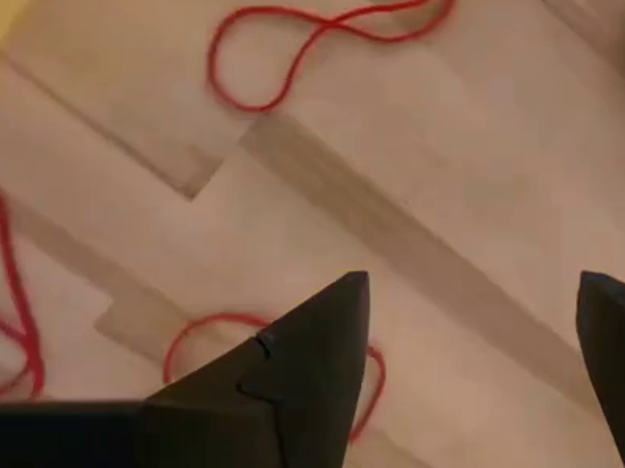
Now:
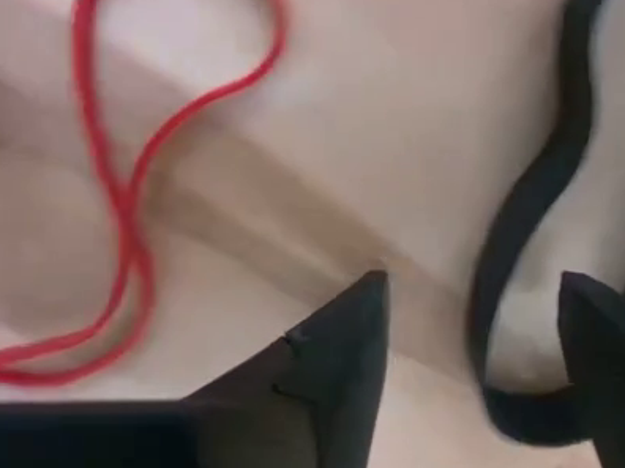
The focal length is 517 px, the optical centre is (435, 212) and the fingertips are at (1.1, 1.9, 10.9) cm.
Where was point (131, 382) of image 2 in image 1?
[431, 55]
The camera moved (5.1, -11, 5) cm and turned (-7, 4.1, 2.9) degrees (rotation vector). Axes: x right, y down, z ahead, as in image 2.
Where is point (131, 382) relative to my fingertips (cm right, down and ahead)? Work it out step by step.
Same point in image 1: (431, 55)
Lens distortion: small
Corrected for the turn = (431, 55) rotated by (7, -4.1, -2.9) degrees = (383, -16)
Disparity in y = -16 - 382 = -398 px
Pixels from centre = -16 - 212 = -228 px
Depth = (focal length · move down - pixels from centre · move ahead) / disparity = (517 · (-11) - (-228) · 5) / (-398) = (-5687 - (-1140)) / (-398) = -4547 / (-398) = 11.4 cm
Right of the camera = (x - centre x) · depth / focal length = (131 - 435) · 11.4 / 517 = -6.7 cm
Down from the camera = (y - centre y) · depth / focal length = (382 - 212) · 11.4 / 517 = 3.7 cm
Offset = (right, down, depth) - fingertips = (-6.7, 3.7, 11.4) - (1.1, 1.9, 10.9) = (-7.8, 1.8, 0.5) cm
If I closed now, would that point be between the fingertips? no
